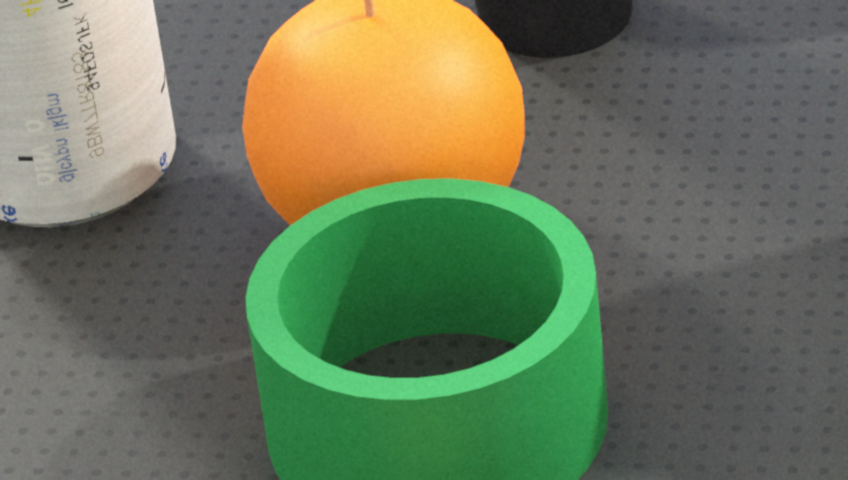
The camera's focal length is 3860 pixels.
How far into the scene is the surface at (393,10), counting from the camera (cm)? About 107.6 cm
camera to the surface at (51,121) distance pls
(in cm) About 110.4 cm
200 cm: is the surface at (49,211) farther than that from the camera? Reply YES or NO. NO
